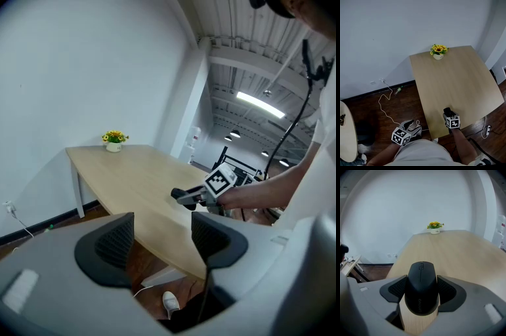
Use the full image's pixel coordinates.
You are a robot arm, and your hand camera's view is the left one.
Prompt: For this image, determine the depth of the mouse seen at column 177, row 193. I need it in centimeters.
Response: 36.0 centimeters

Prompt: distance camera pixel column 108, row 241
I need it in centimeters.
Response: 5.2 centimeters

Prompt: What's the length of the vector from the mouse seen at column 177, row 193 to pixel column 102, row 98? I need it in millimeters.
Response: 871 millimeters

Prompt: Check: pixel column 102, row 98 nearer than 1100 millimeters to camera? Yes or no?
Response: Yes

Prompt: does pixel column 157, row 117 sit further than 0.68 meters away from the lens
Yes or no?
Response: Yes

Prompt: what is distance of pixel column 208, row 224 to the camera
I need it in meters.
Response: 0.067 meters

